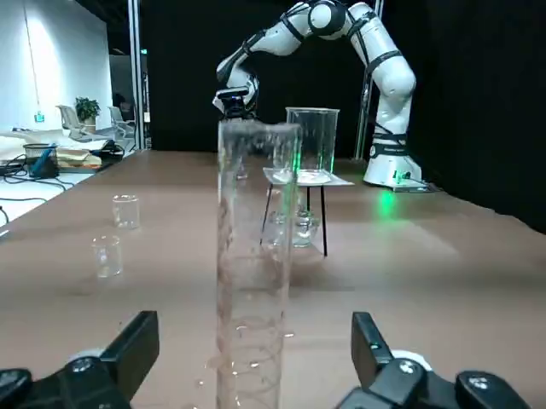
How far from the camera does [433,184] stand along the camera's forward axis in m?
1.223

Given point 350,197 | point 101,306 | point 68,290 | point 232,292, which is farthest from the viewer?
point 350,197

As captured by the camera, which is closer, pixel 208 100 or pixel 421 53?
pixel 421 53

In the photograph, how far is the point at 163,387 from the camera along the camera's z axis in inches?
11.56

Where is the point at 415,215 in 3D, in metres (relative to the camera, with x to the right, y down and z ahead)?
(0.362, 0.015, 0.852)

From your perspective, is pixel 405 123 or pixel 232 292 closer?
pixel 232 292

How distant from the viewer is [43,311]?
1.269 ft

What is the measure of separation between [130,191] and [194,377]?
0.725 meters

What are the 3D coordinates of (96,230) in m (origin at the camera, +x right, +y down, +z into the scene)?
(-0.343, 0.041, 0.635)

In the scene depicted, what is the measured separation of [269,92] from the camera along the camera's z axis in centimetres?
166.1

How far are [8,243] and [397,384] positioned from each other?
0.675 m

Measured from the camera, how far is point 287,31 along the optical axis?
1033 mm

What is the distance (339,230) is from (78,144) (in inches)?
41.59

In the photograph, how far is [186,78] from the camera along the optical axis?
1.594 metres

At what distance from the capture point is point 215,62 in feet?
5.174

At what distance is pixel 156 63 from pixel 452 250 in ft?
4.952

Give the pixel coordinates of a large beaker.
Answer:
[315,141]

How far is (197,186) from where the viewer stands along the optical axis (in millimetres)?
1021
